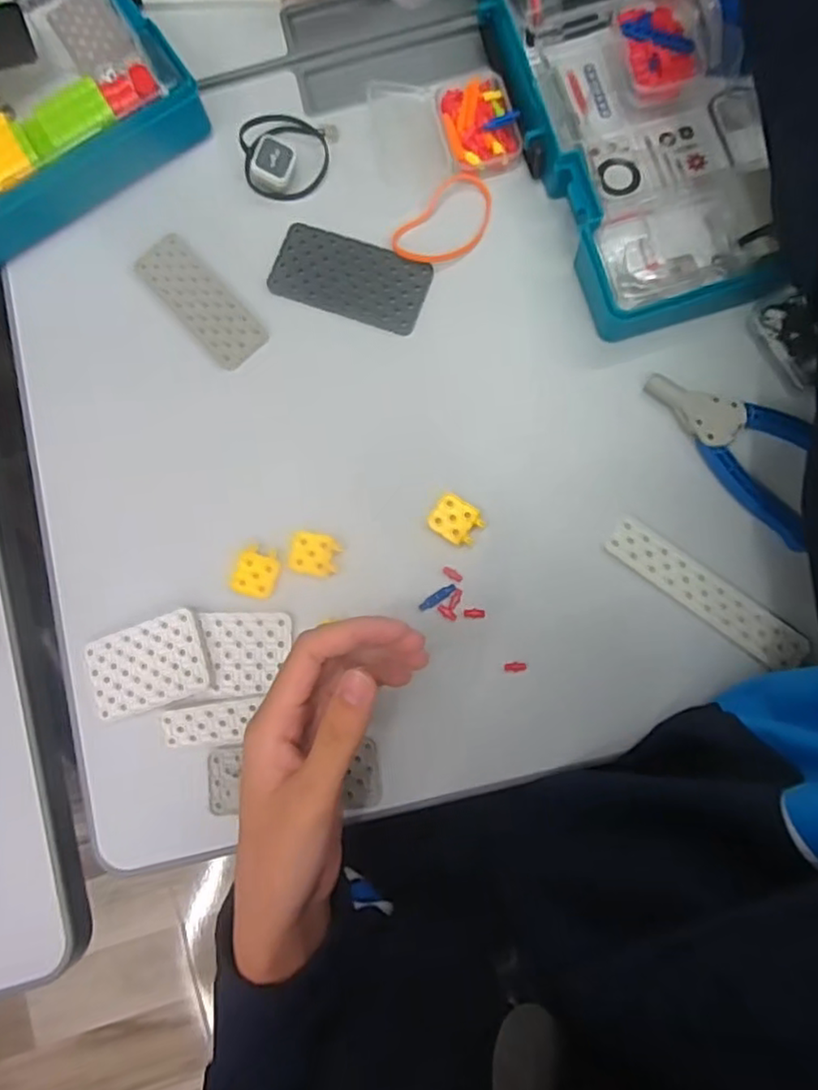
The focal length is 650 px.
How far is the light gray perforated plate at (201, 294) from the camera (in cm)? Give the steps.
Opposite edges: (152, 246), (251, 357)
Actual span ≈ 9.7 cm
Span in pixels = √((251 − 152)² + (357 − 246)²) = 149 px
Distance = focal length × actual span / span in pixels = 650 × 9.7 / 149 = 42.3 cm
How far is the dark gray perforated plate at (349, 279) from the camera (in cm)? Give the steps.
Opposite edges: (276, 255), (424, 303)
Actual span ≈ 10.1 cm
Span in pixels = √((424 − 276)² + (303 − 255)²) = 156 px
Distance = focal length × actual span / span in pixels = 650 × 10.1 / 156 = 42.1 cm
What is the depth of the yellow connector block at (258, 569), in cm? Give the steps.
Opposite edges: (263, 549), (246, 597)
Actual span ≈ 3.1 cm
Span in pixels = √((263 − 246)² + (597 − 549)²) = 51 px
Distance = focal length × actual span / span in pixels = 650 × 3.1 / 51 = 39.5 cm
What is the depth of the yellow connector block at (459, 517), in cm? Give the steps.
Opposite edges: (438, 500), (482, 529)
Actual span ≈ 3.2 cm
Span in pixels = √((482 − 438)² + (529 − 500)²) = 53 px
Distance = focal length × actual span / span in pixels = 650 × 3.2 / 53 = 39.2 cm
